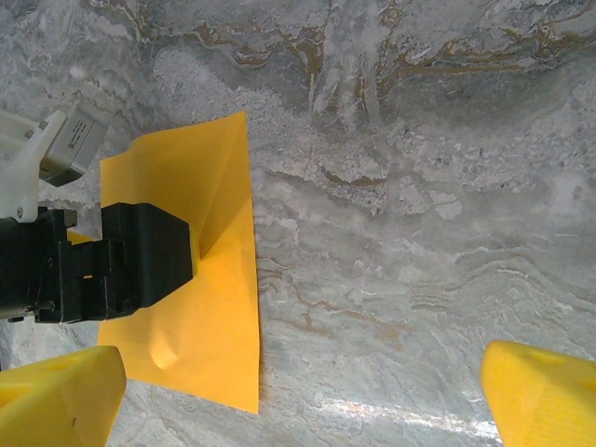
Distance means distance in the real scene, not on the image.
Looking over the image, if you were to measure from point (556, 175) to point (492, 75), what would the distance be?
0.05 meters

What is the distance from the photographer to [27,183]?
0.640ft

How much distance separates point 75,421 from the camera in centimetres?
7.6

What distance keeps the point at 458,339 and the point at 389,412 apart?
2.16 inches

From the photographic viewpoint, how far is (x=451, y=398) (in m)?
0.17

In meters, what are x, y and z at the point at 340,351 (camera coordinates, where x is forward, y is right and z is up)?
(0.204, 0.023, -0.072)

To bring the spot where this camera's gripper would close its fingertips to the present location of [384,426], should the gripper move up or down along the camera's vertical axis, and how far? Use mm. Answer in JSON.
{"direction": "down", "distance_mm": 71}

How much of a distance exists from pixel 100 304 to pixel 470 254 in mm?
188

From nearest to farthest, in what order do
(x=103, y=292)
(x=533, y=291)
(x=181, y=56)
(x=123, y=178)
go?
(x=533, y=291) → (x=103, y=292) → (x=181, y=56) → (x=123, y=178)

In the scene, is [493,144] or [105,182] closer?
[493,144]

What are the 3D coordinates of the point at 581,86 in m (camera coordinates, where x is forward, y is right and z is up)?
(0.144, 0.113, 0.055)

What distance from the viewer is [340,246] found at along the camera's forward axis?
0.671 feet

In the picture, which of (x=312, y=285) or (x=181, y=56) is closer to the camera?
(x=312, y=285)

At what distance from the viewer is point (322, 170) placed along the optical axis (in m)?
0.21

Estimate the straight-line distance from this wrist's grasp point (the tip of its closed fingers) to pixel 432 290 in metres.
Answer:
0.10

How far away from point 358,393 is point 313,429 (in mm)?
41

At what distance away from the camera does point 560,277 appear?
0.15 metres

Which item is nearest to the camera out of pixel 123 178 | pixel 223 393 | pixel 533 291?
pixel 533 291

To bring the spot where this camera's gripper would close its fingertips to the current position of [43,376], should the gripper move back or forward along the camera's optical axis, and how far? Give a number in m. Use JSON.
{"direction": "back", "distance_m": 0.020}

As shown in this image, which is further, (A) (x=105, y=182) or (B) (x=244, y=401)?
(A) (x=105, y=182)

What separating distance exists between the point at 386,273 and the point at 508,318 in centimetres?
5.8

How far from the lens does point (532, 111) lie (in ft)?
0.50

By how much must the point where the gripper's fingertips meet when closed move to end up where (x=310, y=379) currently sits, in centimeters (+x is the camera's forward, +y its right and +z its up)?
(12.2, 0.6, -5.7)

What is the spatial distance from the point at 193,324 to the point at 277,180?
13.0 cm

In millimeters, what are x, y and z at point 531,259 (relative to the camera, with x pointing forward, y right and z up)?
(154, 99, -15)

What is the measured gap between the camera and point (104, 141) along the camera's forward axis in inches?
13.58

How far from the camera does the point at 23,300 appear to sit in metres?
0.18
